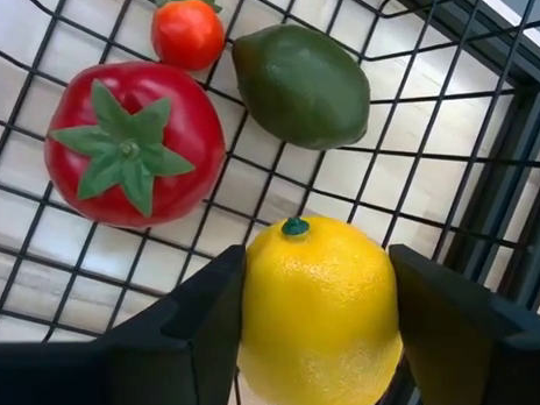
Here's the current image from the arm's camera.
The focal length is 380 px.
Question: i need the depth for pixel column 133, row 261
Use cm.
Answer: I'd say 20.3 cm.

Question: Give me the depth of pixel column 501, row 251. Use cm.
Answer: Roughly 25.4 cm from the viewpoint.

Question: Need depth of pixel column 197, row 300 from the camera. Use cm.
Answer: Approximately 7.3 cm.

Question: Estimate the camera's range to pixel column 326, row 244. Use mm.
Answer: About 95 mm.

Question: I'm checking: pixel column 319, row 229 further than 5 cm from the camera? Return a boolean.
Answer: true

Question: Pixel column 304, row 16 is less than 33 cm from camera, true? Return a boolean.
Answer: true

